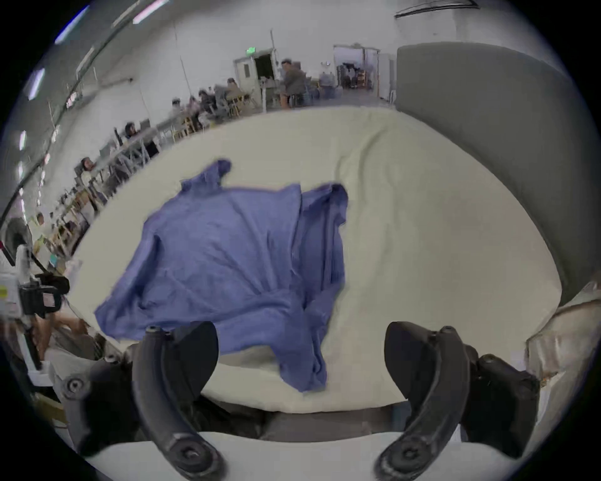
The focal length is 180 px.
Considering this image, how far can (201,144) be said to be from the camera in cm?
82.6

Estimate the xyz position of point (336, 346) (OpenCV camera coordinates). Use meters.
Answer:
(0.041, 0.121, 0.177)

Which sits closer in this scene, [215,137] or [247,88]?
[215,137]

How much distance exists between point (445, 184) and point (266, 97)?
178.01 inches

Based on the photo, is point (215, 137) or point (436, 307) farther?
point (215, 137)

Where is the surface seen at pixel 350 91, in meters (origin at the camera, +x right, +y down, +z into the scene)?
(1.916, -5.741, 5.117)

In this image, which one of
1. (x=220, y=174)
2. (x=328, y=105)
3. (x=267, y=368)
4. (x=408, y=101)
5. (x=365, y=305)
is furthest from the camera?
(x=328, y=105)

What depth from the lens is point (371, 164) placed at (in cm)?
40.5

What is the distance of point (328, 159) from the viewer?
17.43 inches

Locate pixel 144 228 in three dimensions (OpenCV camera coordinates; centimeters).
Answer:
(-41.6, -3.3, 35.4)

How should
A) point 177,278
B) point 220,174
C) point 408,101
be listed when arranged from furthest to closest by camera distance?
point 408,101
point 220,174
point 177,278

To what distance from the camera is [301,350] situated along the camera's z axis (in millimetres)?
162

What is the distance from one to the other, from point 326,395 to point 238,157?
25.84 inches

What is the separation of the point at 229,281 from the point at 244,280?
0.079 ft

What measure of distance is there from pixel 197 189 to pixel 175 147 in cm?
109.6

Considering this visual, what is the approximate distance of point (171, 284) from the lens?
0.829 ft

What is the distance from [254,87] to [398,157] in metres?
7.145

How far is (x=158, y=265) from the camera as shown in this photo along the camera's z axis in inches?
11.13

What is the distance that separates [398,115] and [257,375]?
4.244ft

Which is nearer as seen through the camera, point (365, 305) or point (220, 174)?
point (365, 305)

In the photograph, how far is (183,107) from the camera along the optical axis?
10.323ft

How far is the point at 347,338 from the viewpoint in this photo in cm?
18.1

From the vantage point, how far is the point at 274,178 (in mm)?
408
